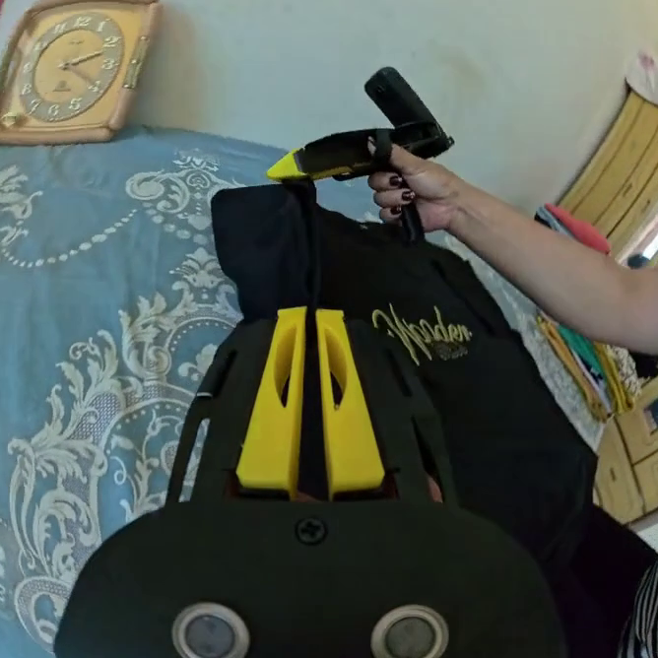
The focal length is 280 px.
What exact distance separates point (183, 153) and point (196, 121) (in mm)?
227

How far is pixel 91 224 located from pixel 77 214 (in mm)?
42

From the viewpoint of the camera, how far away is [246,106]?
0.632 m

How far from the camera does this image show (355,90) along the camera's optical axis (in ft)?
2.219

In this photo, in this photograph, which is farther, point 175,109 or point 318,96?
point 318,96

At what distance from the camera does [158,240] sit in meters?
0.332

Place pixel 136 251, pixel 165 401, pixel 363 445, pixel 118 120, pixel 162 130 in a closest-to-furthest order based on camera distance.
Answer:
pixel 363 445 → pixel 165 401 → pixel 136 251 → pixel 118 120 → pixel 162 130

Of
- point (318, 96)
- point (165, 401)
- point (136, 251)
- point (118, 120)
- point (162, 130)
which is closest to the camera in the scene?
point (165, 401)

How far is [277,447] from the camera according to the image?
0.225ft

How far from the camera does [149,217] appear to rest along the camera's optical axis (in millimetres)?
352

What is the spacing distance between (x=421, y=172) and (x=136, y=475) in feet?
1.232

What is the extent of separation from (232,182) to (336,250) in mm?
273

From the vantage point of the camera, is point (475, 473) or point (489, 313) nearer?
point (475, 473)

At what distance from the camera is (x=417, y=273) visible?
557mm

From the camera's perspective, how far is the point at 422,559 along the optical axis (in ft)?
0.139

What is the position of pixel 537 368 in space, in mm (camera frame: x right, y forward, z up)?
(510, 564, -98)

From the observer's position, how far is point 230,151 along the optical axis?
60.7cm

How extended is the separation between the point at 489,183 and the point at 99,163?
1.546 metres

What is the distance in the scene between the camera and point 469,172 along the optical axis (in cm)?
106.9

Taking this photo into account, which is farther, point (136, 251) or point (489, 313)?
point (489, 313)

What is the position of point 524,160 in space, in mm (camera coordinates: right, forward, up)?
(1035, 1072, 865)

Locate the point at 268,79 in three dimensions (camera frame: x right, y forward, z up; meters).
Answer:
(-0.162, 0.583, 0.712)

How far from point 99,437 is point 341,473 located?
23.1 centimetres
